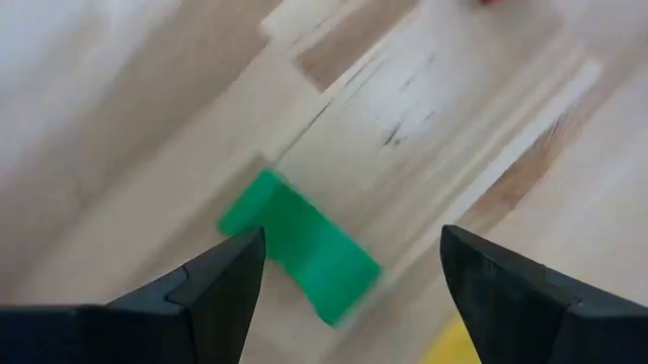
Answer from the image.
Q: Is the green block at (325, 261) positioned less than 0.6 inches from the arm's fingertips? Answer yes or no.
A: no
